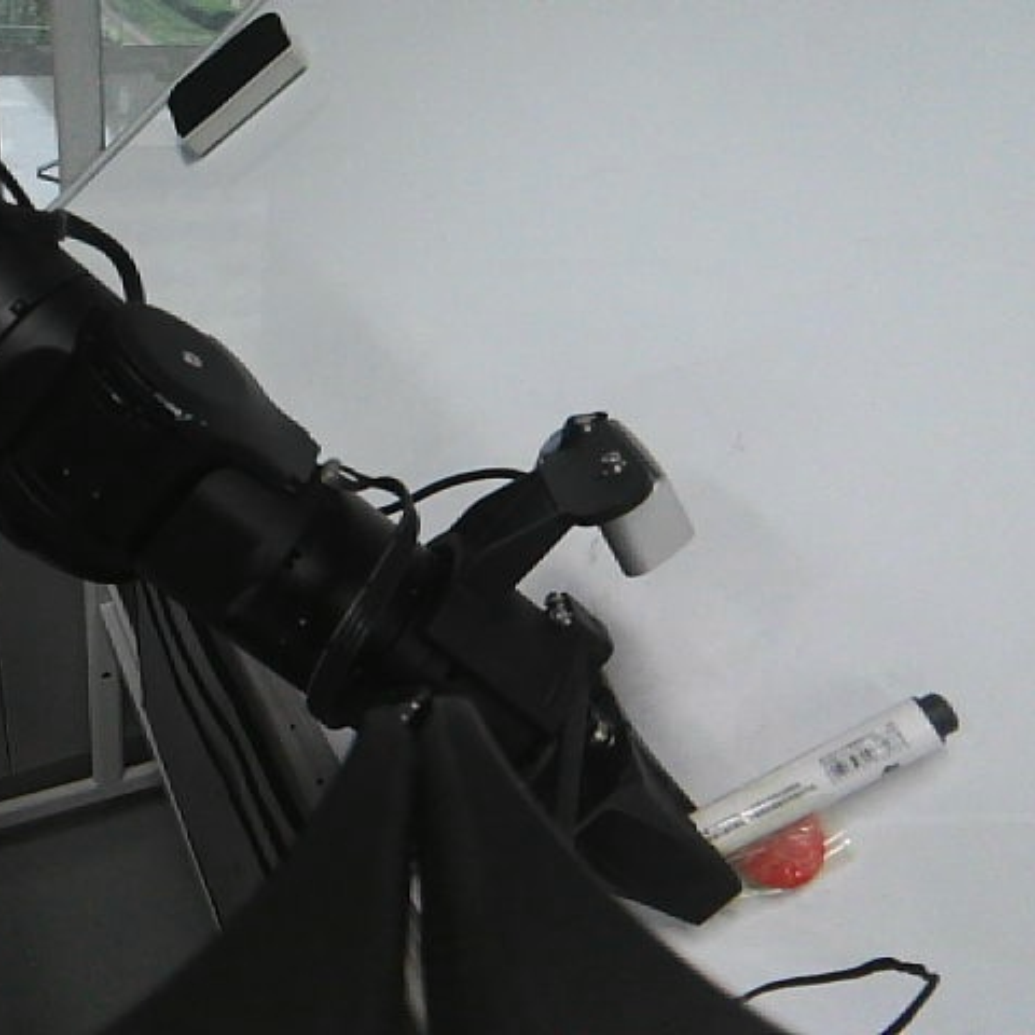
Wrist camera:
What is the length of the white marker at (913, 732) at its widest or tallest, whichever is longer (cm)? 8.6 cm.
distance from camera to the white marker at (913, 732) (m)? 0.334 m.
